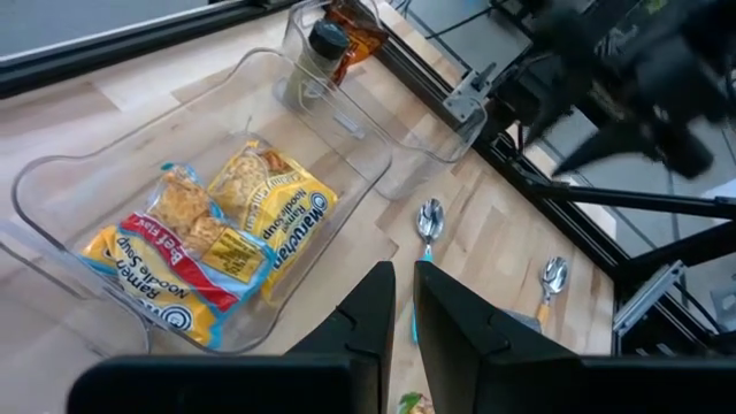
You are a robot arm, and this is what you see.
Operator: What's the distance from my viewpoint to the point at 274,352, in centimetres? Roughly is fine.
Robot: Approximately 33cm.
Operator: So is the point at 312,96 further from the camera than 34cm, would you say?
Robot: Yes.
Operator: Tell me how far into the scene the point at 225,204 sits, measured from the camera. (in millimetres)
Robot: Approximately 322mm.
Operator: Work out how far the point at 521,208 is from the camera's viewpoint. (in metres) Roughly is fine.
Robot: Approximately 0.63m.
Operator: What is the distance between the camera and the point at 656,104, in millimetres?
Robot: Approximately 278mm.
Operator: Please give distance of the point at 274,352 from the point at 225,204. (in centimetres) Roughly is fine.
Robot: Approximately 14cm.
